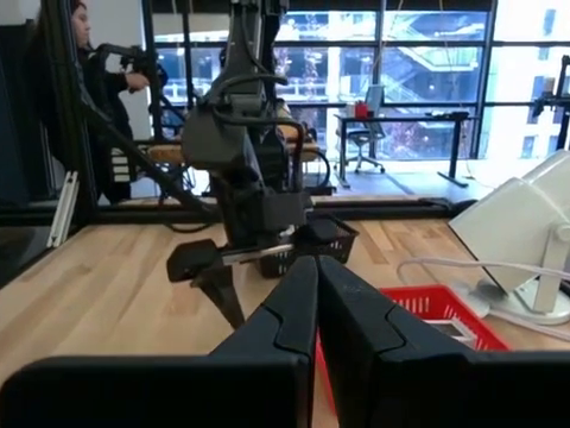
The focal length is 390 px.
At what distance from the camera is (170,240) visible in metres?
0.675

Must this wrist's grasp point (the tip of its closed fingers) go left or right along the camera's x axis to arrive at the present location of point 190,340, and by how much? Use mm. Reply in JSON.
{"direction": "left", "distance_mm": 110}

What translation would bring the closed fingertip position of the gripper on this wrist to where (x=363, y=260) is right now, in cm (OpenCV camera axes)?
(11.0, 5.4, 48.4)

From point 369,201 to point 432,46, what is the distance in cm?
355.9

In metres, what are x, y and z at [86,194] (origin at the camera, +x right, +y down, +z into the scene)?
(-0.381, -0.038, 0.736)

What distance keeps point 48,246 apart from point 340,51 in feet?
11.951

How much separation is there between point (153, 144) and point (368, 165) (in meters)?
2.634

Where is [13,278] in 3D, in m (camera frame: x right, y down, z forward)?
(-0.382, 0.091, 0.539)

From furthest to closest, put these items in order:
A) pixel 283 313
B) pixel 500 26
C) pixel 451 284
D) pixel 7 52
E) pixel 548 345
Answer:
pixel 500 26, pixel 7 52, pixel 451 284, pixel 548 345, pixel 283 313

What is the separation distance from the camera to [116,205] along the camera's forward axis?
803 mm

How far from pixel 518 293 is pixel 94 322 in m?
0.501

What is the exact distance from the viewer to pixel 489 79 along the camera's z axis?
3.763 m

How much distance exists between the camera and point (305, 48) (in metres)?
3.754

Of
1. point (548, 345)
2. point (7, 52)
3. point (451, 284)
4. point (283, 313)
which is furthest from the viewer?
point (7, 52)

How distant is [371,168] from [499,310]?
11.974 feet

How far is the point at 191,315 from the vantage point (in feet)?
1.487

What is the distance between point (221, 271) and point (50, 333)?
21.3 cm

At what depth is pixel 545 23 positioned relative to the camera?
360.3cm

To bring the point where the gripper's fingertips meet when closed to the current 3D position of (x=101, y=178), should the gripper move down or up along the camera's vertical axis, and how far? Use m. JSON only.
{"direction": "up", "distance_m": 0.089}

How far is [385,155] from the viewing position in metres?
3.935

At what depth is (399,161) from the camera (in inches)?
155.32

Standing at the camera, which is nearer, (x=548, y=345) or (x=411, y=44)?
(x=548, y=345)

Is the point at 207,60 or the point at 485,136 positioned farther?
the point at 485,136

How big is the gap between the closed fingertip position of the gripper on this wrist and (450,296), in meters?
0.320

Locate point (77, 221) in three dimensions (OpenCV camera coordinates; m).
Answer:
(-0.398, 0.015, 0.738)

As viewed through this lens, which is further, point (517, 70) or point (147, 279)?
point (517, 70)

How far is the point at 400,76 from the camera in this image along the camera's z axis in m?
3.800
